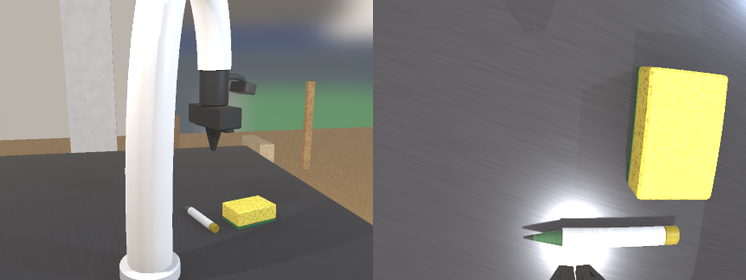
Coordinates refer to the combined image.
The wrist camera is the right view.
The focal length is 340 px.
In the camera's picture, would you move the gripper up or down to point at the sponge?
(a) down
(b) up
b

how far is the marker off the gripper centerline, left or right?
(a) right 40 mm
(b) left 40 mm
a

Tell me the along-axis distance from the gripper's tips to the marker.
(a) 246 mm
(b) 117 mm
b

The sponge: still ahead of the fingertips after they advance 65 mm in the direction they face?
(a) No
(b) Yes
b

